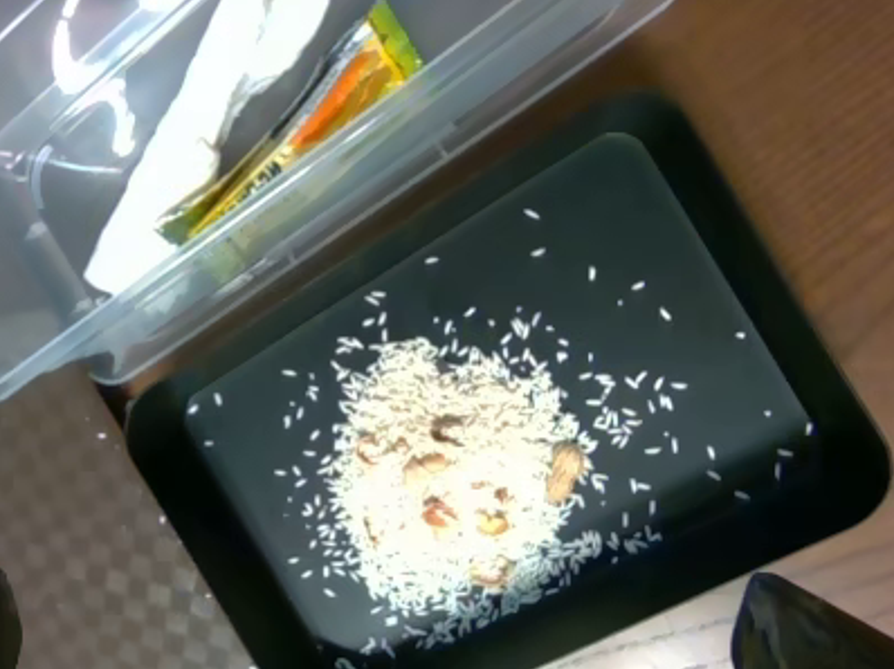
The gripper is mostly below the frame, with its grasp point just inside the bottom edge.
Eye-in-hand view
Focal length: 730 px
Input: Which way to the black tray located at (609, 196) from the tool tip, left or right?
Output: right
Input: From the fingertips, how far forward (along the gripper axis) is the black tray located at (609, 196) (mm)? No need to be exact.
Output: 238
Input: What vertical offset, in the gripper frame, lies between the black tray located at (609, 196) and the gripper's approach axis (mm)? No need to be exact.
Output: up 10
